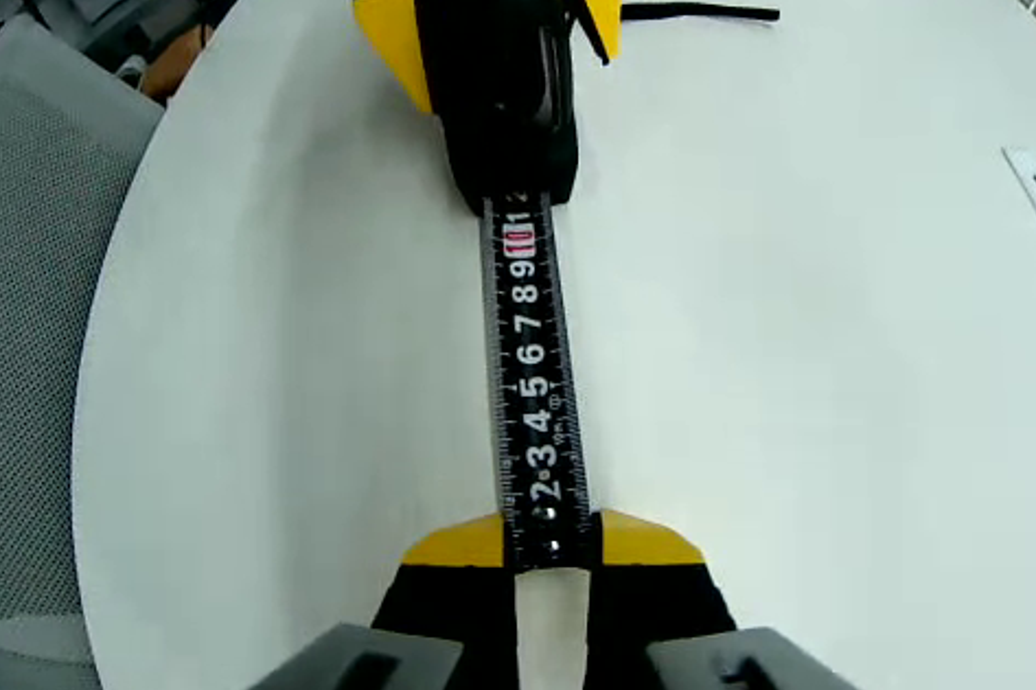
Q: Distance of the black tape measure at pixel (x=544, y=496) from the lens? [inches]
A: 4.6 in
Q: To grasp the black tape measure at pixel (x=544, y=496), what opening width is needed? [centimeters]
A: 2.3 cm
